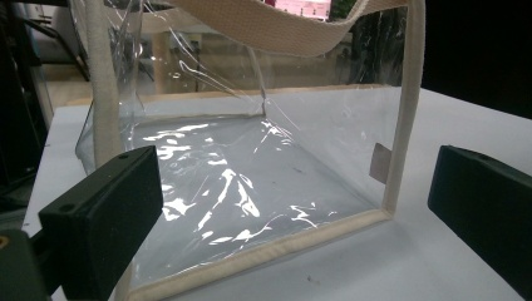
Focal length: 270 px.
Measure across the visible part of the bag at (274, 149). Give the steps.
True size ≈ 29.7 cm
Opposite edges: (77, 149), (405, 149)
Size in pixels = 405 - 77 = 328 px
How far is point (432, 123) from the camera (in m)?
0.447
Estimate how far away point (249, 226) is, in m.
0.201
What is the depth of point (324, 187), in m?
0.254
